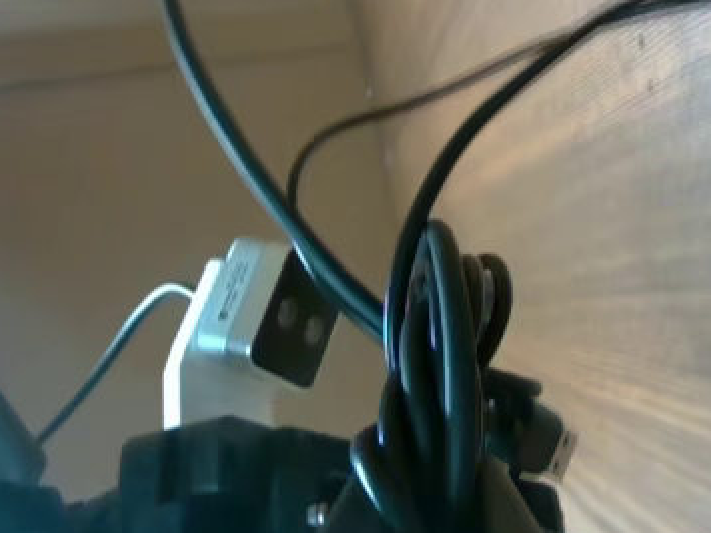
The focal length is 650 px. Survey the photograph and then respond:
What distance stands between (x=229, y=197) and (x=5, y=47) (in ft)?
1.093

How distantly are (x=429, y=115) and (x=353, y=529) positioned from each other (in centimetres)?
57.0

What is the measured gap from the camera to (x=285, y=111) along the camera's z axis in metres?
0.878

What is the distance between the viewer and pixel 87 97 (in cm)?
86.5

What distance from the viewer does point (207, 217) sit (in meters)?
0.869

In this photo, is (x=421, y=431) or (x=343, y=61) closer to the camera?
(x=421, y=431)

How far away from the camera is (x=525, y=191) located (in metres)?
0.418

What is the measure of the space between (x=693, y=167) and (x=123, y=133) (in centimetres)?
76.7

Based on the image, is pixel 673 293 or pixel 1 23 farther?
pixel 1 23

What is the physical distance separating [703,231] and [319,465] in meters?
0.175

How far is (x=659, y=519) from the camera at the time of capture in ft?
1.090

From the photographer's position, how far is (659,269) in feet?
0.925

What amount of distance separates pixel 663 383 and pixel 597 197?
3.89 inches

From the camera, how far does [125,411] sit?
0.864 m

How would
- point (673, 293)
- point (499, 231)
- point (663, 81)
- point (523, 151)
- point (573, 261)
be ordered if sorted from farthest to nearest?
point (499, 231) → point (523, 151) → point (573, 261) → point (673, 293) → point (663, 81)

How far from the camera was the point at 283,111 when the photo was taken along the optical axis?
878mm

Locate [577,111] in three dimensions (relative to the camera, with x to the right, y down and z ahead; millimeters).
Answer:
(117, -82, 327)

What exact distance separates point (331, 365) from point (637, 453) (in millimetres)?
559

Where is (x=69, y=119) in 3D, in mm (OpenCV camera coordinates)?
(-358, -187, 864)

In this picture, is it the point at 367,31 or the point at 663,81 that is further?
the point at 367,31

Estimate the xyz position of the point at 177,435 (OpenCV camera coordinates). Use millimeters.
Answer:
(-47, 45, 182)

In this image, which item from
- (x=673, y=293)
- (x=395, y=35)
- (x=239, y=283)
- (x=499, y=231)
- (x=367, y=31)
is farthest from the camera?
(x=367, y=31)

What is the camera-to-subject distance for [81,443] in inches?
33.93
